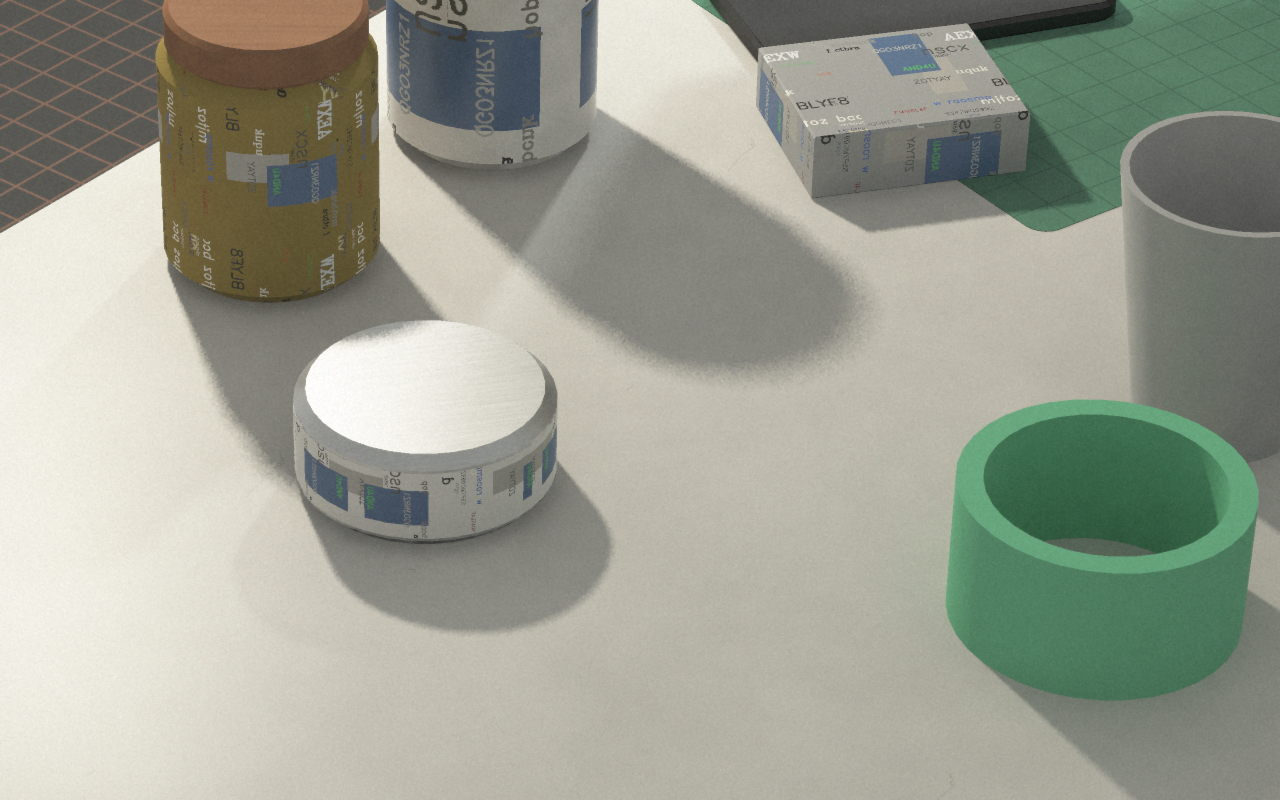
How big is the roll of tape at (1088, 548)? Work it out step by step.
True size ~ 9.1 cm
Opposite edges: (951, 537), (1250, 563)
Size in the image = sqrt((1250 - 951)**2 + (563 - 537)**2) = 300 px
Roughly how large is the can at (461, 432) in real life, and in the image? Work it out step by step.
True size ~ 8.3 cm
Opposite edges: (294, 432), (556, 432)
Size in the image = 556 - 294 = 262 px
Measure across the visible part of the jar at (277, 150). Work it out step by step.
True size ~ 7.4 cm
Opposite edges: (160, 152), (378, 149)
Size in the image = sqrt((378 - 160)**2 + (152 - 149)**2) = 218 px
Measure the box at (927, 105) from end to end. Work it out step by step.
True size ~ 9.2 cm
Opposite edges: (768, 125), (1017, 95)
Size in the image = sqrt((1017 - 768)**2 + (125 - 95)**2) = 251 px
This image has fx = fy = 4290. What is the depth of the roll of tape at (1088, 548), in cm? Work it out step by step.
Depth = focal length * true size / size in the image = 4290 * 9.1 / 300 = 130.1 cm
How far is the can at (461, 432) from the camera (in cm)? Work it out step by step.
Depth = focal length * true size / size in the image = 4290 * 8.3 / 262 = 135.9 cm
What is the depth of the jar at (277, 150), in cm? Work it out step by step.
Depth = focal length * true size / size in the image = 4290 * 7.4 / 218 = 145.6 cm
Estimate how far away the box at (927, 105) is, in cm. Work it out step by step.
Depth = focal length * true size / size in the image = 4290 * 9.2 / 251 = 157.2 cm
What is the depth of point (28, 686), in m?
1.299
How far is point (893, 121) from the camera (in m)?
1.541
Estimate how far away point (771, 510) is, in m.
1.385
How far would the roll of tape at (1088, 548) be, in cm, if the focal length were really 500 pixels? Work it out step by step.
Depth = focal length * true size / size in the image = 500 * 9.1 / 300 = 15.2 cm
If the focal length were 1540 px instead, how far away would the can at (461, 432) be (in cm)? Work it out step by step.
Depth = focal length * true size / size in the image = 1540 * 8.3 / 262 = 48.8 cm
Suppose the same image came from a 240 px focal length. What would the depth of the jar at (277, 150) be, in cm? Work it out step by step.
Depth = focal length * true size / size in the image = 240 * 7.4 / 218 = 8.1 cm
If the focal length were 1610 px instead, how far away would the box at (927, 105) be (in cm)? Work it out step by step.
Depth = focal length * true size / size in the image = 1610 * 9.2 / 251 = 59.0 cm
